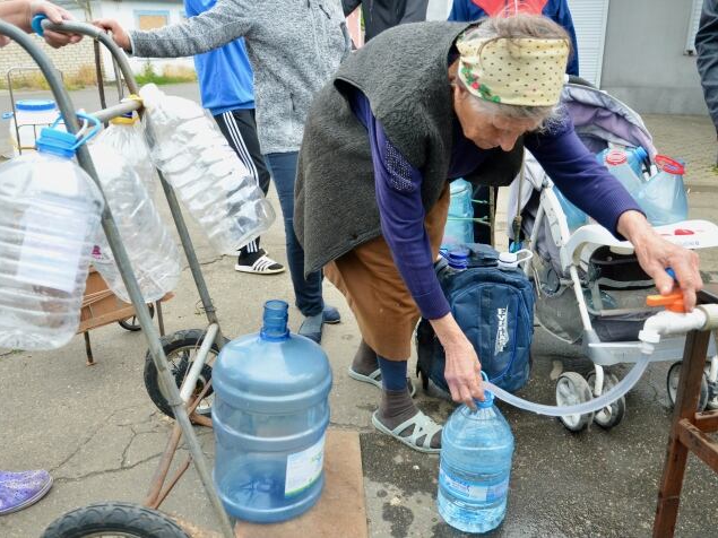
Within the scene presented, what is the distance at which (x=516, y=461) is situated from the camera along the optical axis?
2.46 metres

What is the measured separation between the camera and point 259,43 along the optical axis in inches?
114

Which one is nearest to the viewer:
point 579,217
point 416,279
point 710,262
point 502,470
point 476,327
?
point 416,279

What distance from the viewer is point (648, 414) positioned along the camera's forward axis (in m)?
2.76

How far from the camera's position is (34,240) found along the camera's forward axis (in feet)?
3.94

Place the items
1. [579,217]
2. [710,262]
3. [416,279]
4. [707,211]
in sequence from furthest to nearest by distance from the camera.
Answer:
[707,211] > [710,262] > [579,217] > [416,279]

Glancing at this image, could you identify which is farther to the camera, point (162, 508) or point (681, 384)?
point (162, 508)

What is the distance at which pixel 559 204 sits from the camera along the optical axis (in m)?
2.84

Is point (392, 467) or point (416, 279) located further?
point (392, 467)

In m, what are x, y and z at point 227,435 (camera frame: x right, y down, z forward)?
(-0.45, 0.57, 2.13)

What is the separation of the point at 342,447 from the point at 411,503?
395 millimetres

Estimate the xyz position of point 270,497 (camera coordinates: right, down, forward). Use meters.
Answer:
(-0.31, 0.80, 2.16)

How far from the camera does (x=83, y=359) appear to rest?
124 inches

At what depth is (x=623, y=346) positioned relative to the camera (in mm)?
2413

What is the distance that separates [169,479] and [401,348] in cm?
99

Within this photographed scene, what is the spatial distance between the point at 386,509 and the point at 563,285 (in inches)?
54.4

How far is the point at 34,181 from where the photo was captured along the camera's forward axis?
1245 millimetres

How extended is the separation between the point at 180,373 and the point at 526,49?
180cm

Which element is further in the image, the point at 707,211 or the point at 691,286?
the point at 707,211

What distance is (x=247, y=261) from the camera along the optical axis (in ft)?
14.1

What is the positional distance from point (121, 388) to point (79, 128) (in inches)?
69.3

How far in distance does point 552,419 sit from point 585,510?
0.54 meters

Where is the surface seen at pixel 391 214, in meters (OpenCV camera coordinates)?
(0.09, -0.16, 1.76)
